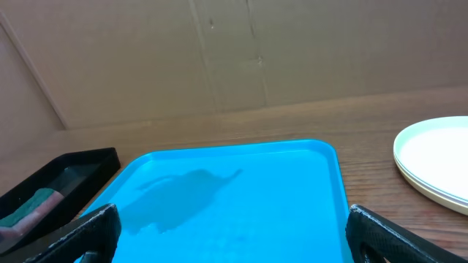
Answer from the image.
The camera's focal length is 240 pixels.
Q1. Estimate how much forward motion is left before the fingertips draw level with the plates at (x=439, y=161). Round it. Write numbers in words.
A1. twenty centimetres

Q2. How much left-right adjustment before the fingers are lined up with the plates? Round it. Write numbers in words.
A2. right: twenty-eight centimetres

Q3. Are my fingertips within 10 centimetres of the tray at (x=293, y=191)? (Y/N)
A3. N

